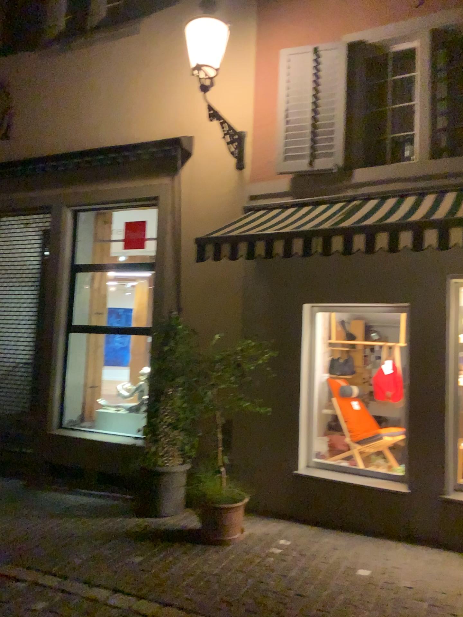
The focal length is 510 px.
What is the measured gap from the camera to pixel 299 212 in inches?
185

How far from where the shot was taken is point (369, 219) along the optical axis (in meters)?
4.19

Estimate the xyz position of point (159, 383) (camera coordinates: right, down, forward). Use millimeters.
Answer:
(-665, 759, 4777)

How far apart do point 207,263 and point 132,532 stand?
2540 millimetres

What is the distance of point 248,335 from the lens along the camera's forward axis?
15.4ft

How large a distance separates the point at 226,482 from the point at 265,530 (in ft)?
1.84

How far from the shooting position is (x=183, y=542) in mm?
4484

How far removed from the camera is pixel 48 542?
447 centimetres

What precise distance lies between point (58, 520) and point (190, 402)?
5.98ft

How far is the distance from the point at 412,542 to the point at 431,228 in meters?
2.84

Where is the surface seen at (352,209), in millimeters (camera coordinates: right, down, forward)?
(1066, -808, 4496)

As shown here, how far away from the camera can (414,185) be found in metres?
4.89

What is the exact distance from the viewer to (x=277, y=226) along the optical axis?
4.33 meters

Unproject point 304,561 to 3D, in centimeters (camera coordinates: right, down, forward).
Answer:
(59, 210, 414)

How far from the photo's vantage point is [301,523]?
4.96 m

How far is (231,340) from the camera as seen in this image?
4715 millimetres

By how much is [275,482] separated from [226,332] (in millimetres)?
1555

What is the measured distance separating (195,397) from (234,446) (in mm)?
812
